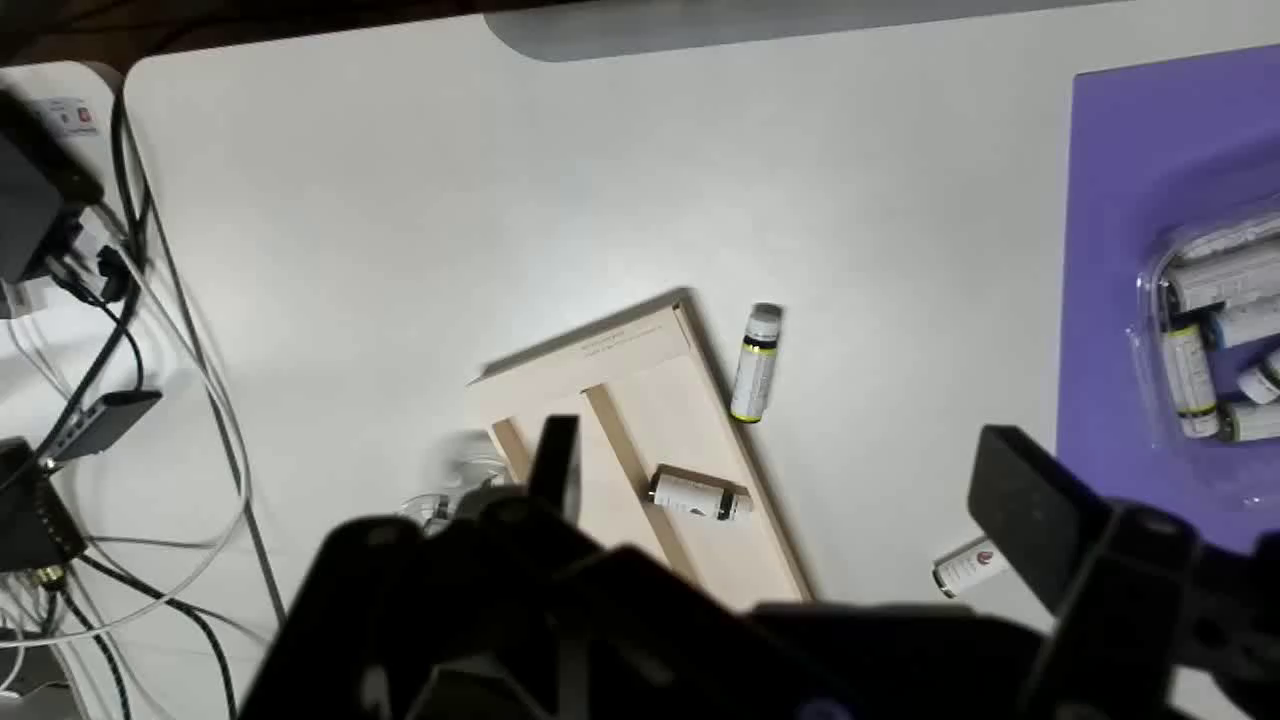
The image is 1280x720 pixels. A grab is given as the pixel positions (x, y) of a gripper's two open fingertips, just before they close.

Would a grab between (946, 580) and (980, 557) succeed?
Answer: No

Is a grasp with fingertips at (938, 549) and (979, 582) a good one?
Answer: Yes

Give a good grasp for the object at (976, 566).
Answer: [[936, 544], [989, 582]]

